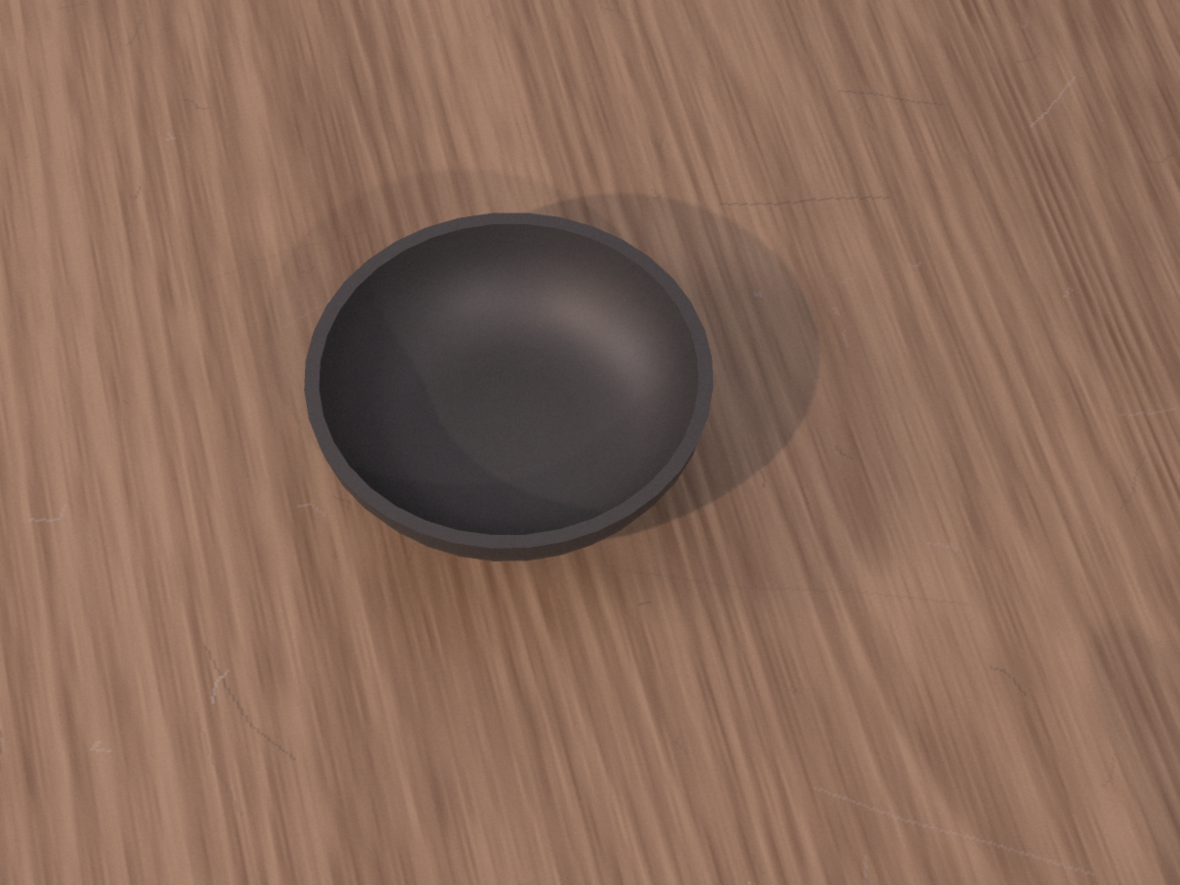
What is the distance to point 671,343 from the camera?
1.903ft

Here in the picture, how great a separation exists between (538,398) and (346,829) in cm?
10.4

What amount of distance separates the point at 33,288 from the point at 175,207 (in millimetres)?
37

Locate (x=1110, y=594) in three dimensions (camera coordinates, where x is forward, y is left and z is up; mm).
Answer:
(567, -105, -31)

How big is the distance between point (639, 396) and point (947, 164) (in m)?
0.098

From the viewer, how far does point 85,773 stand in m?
0.544

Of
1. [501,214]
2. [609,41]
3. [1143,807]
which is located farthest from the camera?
[609,41]

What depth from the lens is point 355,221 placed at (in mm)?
619

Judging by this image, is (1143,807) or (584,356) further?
(584,356)

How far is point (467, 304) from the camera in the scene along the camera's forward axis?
0.595 meters

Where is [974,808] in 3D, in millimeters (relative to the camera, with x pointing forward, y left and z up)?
(540, -74, -71)

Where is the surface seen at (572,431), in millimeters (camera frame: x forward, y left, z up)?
(583, 4, 2)

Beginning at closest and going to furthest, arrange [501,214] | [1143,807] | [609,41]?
[1143,807]
[501,214]
[609,41]

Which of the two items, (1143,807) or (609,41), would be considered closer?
(1143,807)

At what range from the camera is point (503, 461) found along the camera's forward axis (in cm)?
57.9

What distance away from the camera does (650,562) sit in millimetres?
571

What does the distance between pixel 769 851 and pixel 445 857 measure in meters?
0.062

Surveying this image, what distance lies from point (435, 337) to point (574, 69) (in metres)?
0.086

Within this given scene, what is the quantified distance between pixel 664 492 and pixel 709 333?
60 millimetres

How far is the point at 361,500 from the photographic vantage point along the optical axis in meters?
0.550

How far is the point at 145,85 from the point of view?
25.20 inches

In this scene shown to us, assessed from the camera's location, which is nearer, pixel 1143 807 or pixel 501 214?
pixel 1143 807

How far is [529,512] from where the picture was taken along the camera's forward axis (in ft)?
1.877
